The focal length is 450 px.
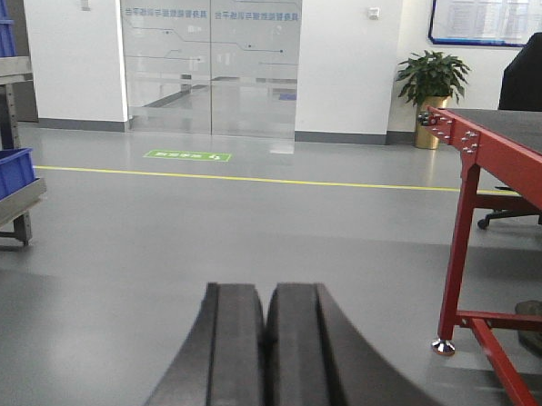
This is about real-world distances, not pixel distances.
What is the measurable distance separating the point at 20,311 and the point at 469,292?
1.786m

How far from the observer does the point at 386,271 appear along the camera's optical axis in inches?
81.45

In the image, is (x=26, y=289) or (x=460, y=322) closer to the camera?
(x=460, y=322)

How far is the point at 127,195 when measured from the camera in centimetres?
290.1

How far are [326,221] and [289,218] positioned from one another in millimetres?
217

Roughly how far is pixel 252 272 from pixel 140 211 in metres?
0.983

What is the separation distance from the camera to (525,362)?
1509 millimetres

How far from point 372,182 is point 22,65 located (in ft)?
7.787

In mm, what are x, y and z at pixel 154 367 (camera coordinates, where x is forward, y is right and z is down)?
(1417, -365, 515)

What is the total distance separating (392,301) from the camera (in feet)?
6.015

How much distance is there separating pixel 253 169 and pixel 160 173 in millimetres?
725

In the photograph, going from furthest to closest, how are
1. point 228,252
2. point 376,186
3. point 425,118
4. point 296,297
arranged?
point 376,186 → point 228,252 → point 425,118 → point 296,297

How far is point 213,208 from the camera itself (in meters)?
2.742

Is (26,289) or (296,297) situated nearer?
(296,297)

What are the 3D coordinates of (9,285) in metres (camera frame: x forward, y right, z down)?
(1.838, -1.065, 0.338)

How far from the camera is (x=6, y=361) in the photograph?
1.422 m

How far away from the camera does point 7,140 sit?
78.66 inches

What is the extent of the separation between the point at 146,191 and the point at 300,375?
302.3 centimetres

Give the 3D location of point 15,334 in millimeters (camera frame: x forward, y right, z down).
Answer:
(1543, -870, 451)

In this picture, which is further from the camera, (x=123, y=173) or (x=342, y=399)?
(x=123, y=173)

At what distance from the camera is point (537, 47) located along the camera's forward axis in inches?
100.25

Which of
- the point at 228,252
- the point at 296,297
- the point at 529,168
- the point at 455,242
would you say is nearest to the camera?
the point at 296,297

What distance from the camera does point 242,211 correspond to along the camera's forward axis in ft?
8.892
